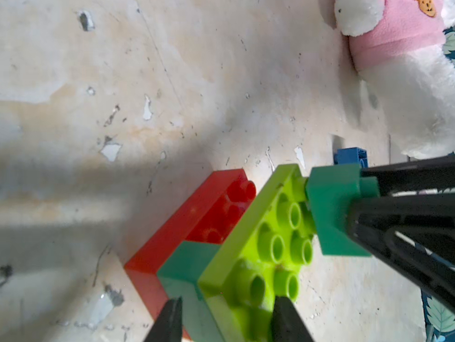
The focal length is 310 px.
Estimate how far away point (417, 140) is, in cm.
31.9
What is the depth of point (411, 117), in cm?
32.9
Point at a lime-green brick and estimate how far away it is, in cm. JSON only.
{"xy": [262, 256], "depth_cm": 8.9}
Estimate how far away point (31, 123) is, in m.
0.094
